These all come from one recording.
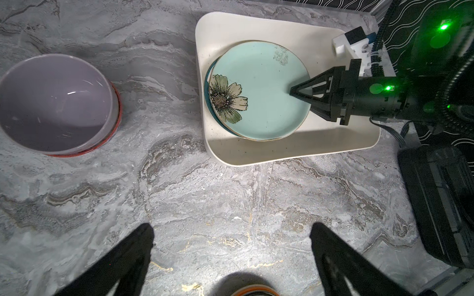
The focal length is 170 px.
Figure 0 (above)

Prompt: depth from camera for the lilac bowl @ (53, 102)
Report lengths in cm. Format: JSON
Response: {"value_cm": 23.0}

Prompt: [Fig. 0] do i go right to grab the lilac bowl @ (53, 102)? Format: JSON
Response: {"value": false}

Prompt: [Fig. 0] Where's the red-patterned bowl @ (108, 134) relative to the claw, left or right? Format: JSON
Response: {"value": "left"}

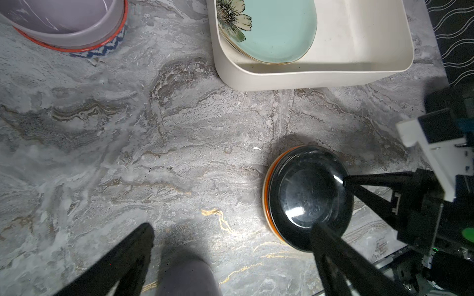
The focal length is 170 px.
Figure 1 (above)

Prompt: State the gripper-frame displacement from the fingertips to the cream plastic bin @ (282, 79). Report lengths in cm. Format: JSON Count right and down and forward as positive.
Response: {"right_cm": 7.3, "down_cm": -5.2, "forward_cm": 18.9}

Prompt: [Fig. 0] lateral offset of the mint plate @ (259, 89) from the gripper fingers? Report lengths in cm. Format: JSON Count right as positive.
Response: {"right_cm": 5.6}

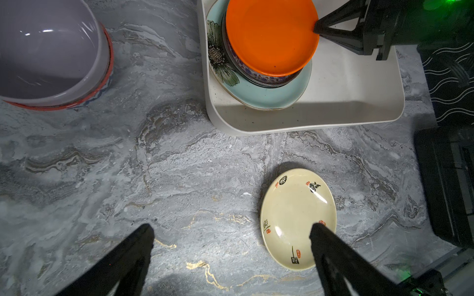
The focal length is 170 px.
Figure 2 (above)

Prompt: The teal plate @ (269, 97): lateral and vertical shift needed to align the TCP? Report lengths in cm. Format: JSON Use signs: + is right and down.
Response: {"right_cm": 6.4, "down_cm": -2.0}

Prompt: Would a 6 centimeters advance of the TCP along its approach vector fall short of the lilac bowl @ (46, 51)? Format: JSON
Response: {"value": true}

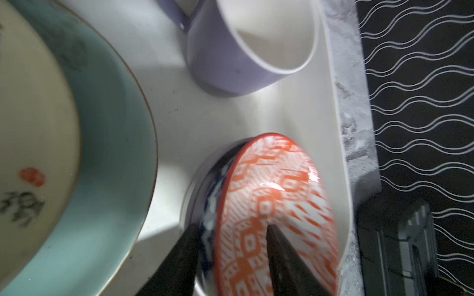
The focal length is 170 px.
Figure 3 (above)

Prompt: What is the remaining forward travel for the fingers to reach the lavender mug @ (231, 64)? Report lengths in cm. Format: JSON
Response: {"value_cm": 6.3}

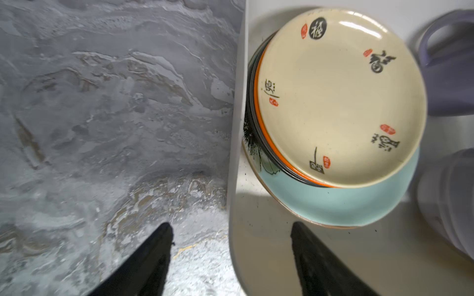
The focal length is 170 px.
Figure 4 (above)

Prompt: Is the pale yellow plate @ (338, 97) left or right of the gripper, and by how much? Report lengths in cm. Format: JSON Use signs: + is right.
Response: {"right_cm": 10.3}

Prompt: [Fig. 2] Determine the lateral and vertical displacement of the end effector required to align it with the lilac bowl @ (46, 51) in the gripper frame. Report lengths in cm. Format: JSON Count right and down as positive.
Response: {"right_cm": -21.5, "down_cm": -8.6}

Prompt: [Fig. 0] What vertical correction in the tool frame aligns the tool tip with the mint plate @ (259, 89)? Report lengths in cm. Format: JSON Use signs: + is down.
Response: {"down_cm": -2.1}

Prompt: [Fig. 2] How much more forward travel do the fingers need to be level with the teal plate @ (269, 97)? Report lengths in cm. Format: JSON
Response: {"value_cm": 21.9}

